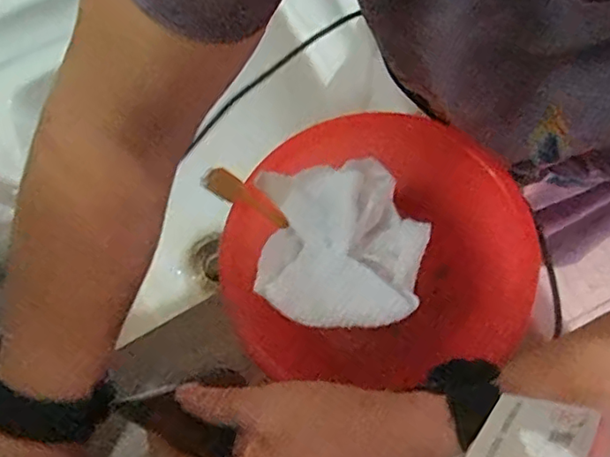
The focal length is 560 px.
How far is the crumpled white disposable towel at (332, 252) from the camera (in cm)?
34.7
